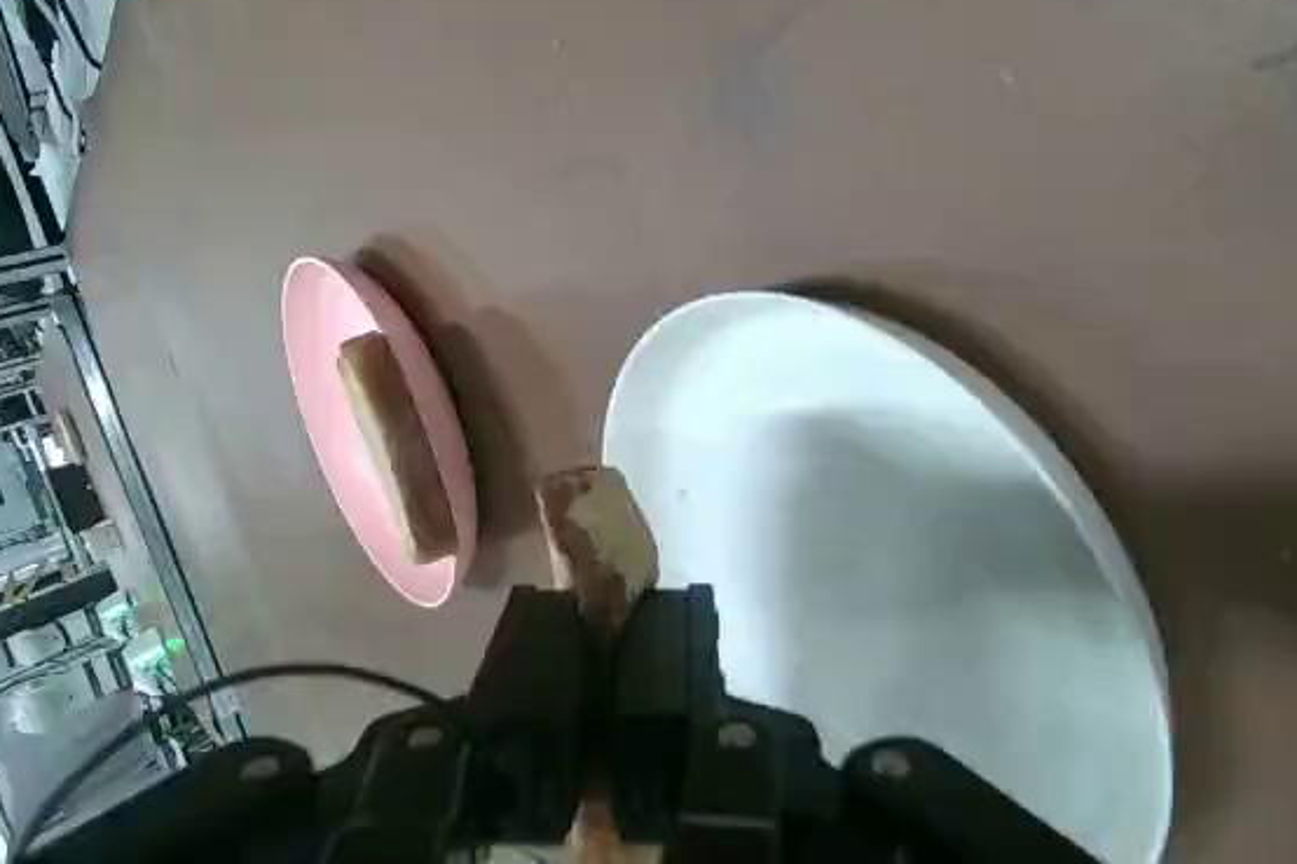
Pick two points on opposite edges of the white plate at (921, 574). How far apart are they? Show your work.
Real size ≈ 16.9 cm
Opposite edges: (621, 371), (1172, 748)
Size in pixels = √((1172 - 621)² + (748 - 371)²) = 668 px
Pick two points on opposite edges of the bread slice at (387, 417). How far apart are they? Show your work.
Real size ≈ 9.9 cm
Opposite edges: (357, 339), (441, 555)
Size in pixels = √((441 - 357)² + (555 - 339)²) = 232 px
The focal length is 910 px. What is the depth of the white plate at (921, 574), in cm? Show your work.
Distance = focal length × real size / size in pixels = 910 × 16.9 / 668 = 23.0 cm
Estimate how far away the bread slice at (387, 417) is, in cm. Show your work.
Distance = focal length × real size / size in pixels = 910 × 9.9 / 232 = 38.8 cm
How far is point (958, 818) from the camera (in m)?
0.090
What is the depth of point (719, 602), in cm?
30.8
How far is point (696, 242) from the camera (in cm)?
26.8
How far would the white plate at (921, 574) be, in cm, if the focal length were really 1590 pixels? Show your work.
Distance = focal length × real size / size in pixels = 1590 × 16.9 / 668 = 40.2 cm
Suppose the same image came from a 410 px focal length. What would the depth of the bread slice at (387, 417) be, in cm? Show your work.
Distance = focal length × real size / size in pixels = 410 × 9.9 / 232 = 17.5 cm
